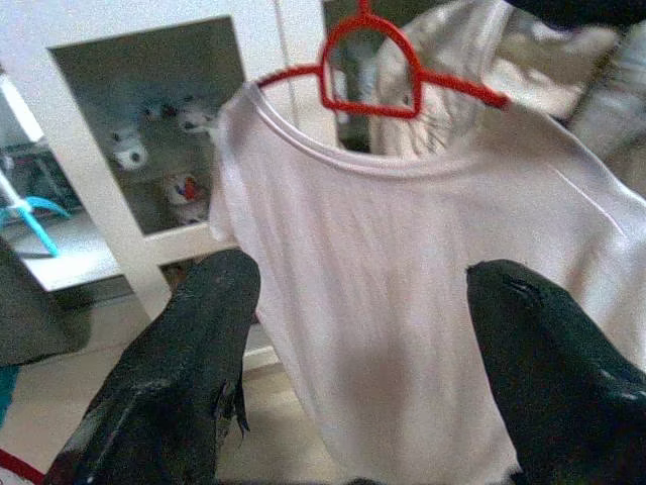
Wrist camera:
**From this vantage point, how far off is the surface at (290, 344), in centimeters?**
About 52.1cm

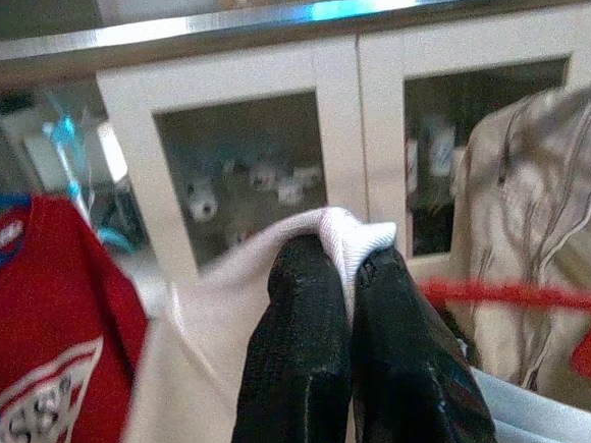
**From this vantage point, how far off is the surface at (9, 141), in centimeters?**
About 94.8cm

